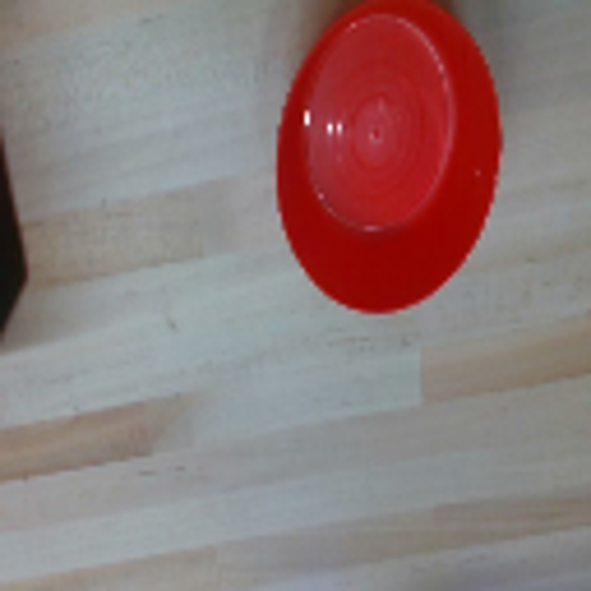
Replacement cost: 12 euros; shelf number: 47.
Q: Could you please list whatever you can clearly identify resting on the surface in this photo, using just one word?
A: Bowl
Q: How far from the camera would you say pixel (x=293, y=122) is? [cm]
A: 30.4
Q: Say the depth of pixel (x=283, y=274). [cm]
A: 34.5
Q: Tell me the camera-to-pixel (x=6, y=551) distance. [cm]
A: 42.2
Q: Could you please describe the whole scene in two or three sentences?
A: A glossy red bowl sits on a light wooden surface made of strips in slightly different shades, and its round base faces the camera. Part of a dark object can be seen at the left edge. The rest of the surface is clear.
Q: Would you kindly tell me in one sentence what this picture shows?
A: The picture shows a shiny red bowl, apparently upside down, on a pale wooden surface, with part of a dark object at the left edge.
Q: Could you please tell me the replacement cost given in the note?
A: The replacement cost is 12 euros.
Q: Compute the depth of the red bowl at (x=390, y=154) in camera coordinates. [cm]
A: 32.1
